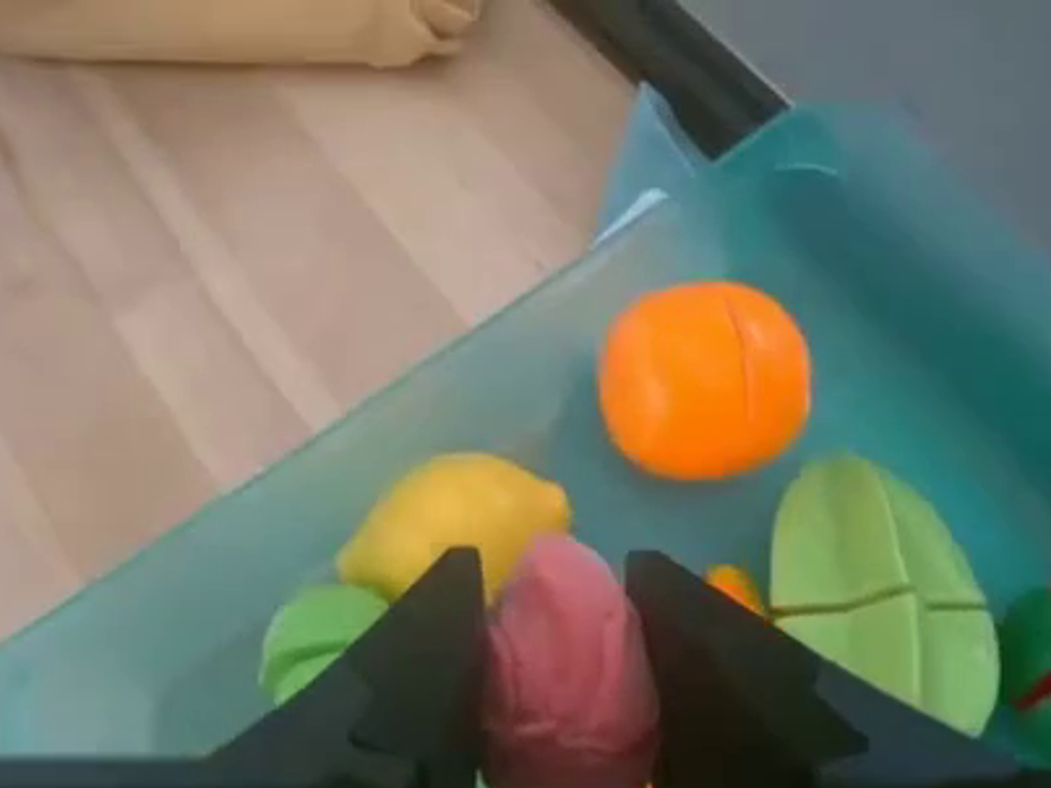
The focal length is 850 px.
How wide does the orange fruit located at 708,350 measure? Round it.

5 centimeters

